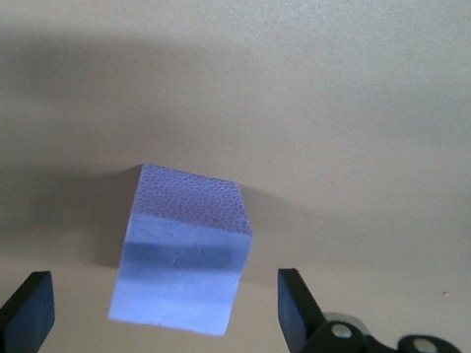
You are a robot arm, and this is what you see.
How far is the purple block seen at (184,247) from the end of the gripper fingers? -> The purple block seen at (184,247) is 16 mm away.
